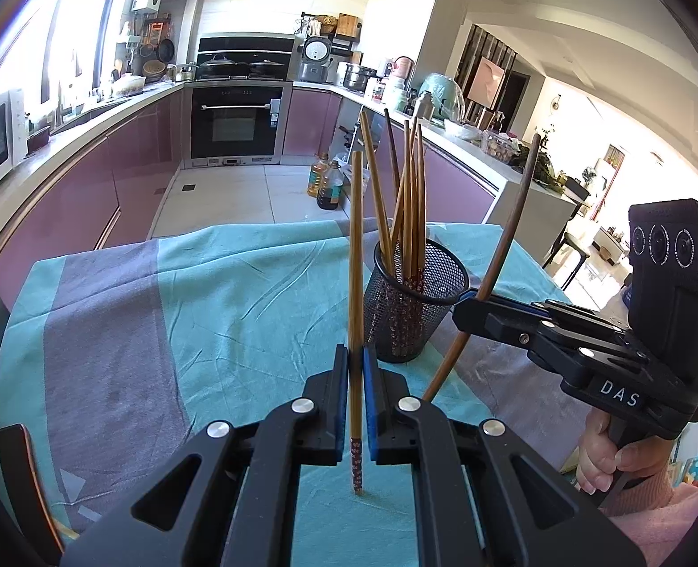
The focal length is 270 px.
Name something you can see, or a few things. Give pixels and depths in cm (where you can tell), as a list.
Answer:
- light bamboo chopstick [356,270]
- black mesh cup [413,306]
- oven [237,121]: 180.8 cm

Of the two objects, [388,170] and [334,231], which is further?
[388,170]

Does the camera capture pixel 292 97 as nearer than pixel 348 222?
No

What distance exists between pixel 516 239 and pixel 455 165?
34.4cm

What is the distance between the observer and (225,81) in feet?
5.021

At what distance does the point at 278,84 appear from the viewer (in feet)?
5.534

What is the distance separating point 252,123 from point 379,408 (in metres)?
2.380

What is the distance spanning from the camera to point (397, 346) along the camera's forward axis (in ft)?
0.807

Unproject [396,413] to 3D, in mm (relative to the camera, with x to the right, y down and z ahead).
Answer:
(14, 38, 74)

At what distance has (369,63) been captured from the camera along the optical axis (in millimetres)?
1822

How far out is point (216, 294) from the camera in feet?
0.854

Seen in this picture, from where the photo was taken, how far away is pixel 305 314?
0.899 feet

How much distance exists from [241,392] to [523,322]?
0.672 feet

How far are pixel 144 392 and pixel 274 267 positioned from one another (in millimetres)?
195

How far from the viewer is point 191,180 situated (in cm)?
178.4

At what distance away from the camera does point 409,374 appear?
250 millimetres

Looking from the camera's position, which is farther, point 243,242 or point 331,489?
point 243,242

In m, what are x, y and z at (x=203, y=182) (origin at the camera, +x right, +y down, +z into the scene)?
(-1.119, -0.771, 1.796)
